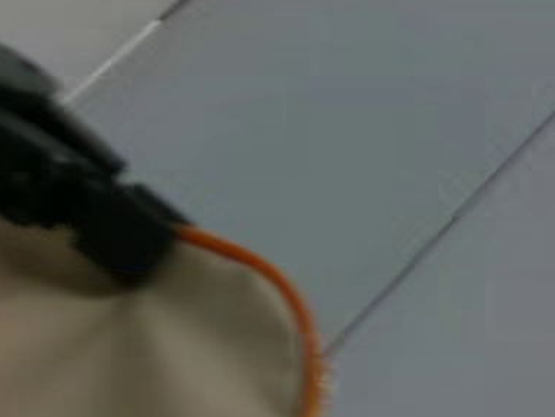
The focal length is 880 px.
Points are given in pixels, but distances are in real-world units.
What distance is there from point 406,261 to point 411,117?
0.127 m

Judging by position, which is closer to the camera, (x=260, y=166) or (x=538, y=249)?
(x=538, y=249)

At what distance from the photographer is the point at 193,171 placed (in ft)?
2.468

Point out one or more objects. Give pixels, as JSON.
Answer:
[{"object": "bag", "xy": [50, 387]}]

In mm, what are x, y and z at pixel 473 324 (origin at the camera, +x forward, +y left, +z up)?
(603, -135, -80)

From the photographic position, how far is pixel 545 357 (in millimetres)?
574

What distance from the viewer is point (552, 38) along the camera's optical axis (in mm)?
691

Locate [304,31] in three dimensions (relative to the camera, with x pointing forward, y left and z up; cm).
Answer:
(79.1, -2.4, 15.7)

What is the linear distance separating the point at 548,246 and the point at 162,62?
1.341 feet

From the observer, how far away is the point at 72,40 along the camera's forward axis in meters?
0.836

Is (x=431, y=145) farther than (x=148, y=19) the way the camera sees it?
No

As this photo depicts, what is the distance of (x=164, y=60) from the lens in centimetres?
84.3

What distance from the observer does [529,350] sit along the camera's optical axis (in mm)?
580

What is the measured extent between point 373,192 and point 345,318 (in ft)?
0.345

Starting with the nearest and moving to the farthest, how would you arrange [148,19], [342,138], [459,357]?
[459,357], [342,138], [148,19]

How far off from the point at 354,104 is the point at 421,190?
106 mm

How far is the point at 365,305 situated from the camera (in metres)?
0.634

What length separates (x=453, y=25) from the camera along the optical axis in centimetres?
73.1
